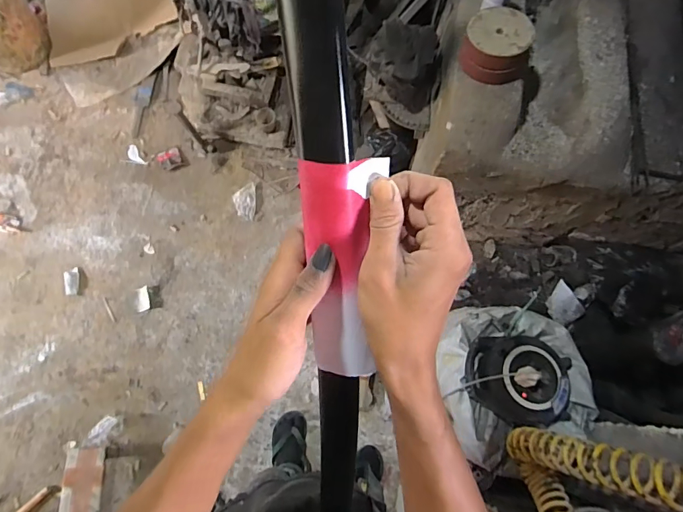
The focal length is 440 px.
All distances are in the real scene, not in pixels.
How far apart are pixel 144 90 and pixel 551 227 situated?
1.71 meters

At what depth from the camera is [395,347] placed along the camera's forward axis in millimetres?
273

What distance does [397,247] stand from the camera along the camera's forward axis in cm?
26.7

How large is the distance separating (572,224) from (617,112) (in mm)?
450

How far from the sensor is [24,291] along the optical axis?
1.56 m

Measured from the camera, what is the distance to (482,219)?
149.8 centimetres

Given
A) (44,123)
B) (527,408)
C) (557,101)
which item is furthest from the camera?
(44,123)

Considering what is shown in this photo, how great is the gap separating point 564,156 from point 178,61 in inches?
60.68

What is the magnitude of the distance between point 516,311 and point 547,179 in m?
0.37

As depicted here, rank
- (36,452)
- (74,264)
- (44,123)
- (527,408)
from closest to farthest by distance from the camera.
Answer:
(527,408), (36,452), (74,264), (44,123)

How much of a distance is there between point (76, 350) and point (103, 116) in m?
0.95

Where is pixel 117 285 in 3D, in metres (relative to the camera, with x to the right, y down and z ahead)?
(-0.818, 0.108, 1.598)

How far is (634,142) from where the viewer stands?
115.0 cm

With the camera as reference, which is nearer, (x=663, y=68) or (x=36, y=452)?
(x=663, y=68)

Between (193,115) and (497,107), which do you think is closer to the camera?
(497,107)

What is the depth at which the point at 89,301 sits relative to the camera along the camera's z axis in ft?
5.12

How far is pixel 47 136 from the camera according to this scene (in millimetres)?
1765

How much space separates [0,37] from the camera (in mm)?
1656

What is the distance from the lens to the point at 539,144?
1165 millimetres

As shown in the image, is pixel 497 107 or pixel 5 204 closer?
pixel 497 107

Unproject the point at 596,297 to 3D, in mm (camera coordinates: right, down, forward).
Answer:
(938, 154, 1605)

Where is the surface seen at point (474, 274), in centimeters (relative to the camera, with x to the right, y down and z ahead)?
(51.9, 7.1, 170.3)

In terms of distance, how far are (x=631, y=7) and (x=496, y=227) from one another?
80.9 cm
